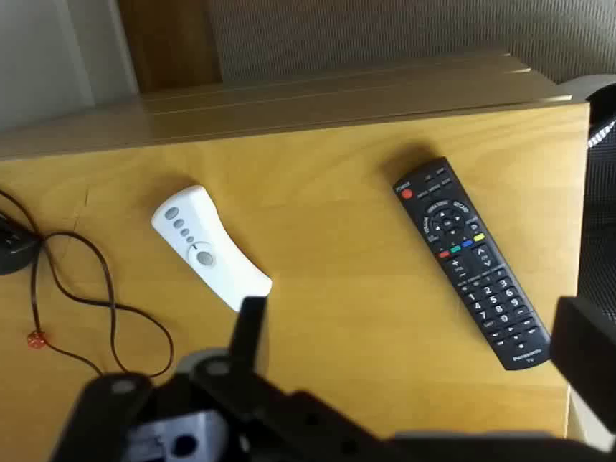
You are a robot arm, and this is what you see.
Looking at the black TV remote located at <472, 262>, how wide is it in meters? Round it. 0.05 meters.
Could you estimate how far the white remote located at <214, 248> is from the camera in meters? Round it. 0.49 meters.
